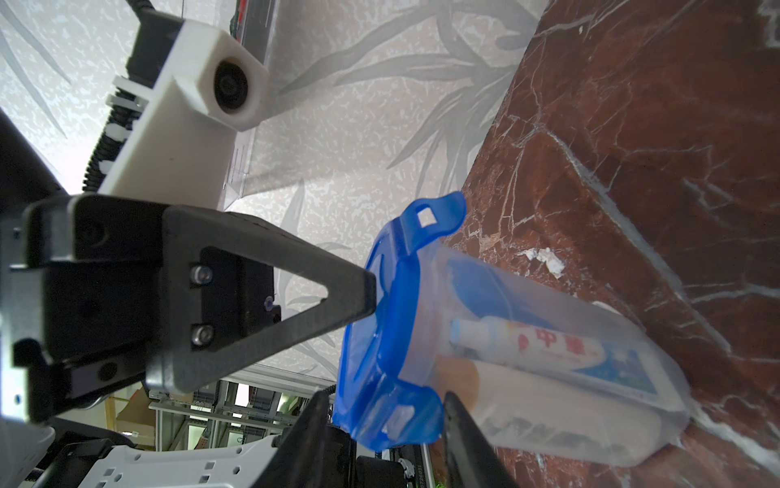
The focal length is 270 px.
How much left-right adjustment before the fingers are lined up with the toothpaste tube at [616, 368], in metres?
0.101 m to the right.
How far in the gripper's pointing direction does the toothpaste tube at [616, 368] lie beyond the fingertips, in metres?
0.022 m.
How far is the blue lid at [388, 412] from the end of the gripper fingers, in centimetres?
0.4 cm.
